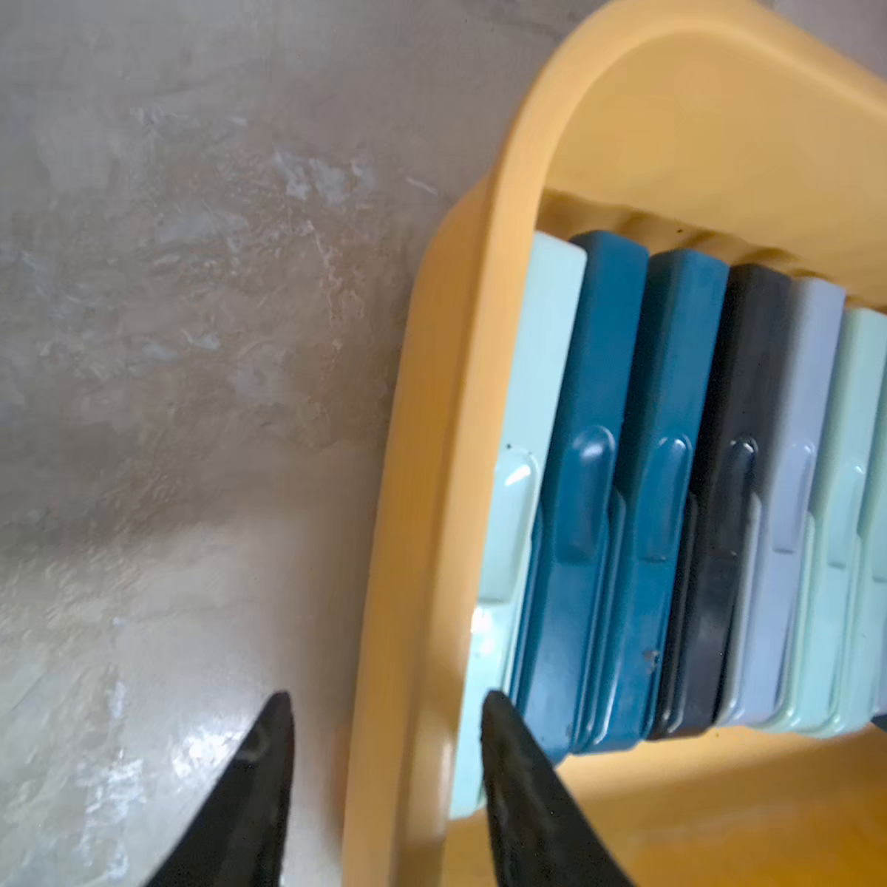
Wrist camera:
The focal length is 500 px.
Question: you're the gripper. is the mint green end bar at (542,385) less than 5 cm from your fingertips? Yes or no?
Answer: No

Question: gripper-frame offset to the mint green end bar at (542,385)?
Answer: Right: 3.4 cm, then up: 4.4 cm, then forward: 4.9 cm

